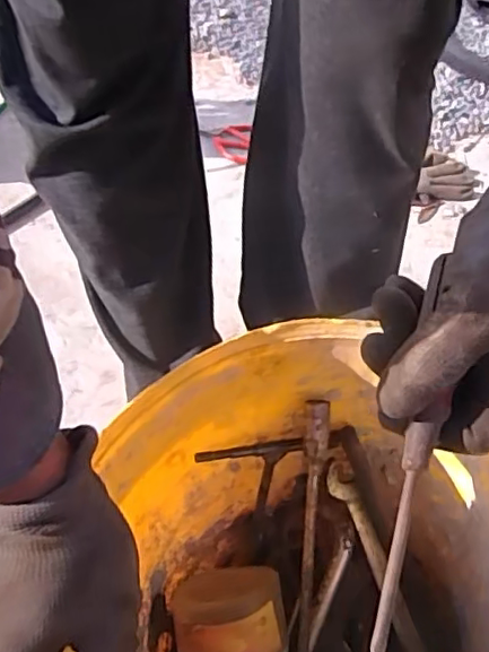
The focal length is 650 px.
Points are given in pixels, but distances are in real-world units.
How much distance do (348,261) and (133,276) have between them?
0.674ft

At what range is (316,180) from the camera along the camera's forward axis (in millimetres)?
580

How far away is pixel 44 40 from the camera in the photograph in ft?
1.640

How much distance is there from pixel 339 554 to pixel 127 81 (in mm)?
409

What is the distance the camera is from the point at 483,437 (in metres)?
0.291

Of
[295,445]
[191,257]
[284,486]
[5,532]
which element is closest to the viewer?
[5,532]

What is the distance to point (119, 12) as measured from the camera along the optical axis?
19.71 inches

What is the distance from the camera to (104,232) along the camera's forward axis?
61.2 cm

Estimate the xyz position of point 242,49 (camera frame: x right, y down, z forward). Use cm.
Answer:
(0.3, -56.7, 138.9)

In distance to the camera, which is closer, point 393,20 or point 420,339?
point 420,339

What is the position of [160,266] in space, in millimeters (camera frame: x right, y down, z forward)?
(-76, -56, 643)

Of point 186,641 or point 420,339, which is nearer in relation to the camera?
point 420,339

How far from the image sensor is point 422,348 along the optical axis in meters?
0.271

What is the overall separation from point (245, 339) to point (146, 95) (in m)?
0.247

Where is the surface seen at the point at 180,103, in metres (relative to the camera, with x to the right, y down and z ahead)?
(-0.053, -0.195, 0.602)

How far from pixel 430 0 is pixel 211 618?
45.0cm

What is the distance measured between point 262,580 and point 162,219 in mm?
331

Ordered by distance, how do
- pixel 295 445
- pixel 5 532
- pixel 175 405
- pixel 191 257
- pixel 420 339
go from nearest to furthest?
pixel 420 339
pixel 5 532
pixel 175 405
pixel 295 445
pixel 191 257

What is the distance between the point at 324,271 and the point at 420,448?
0.380 meters

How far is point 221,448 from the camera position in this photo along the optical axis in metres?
0.495

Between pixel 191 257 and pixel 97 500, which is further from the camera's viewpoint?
pixel 191 257

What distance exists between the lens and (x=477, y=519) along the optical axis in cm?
47.6

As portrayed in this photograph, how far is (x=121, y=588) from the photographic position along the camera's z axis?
0.308 m
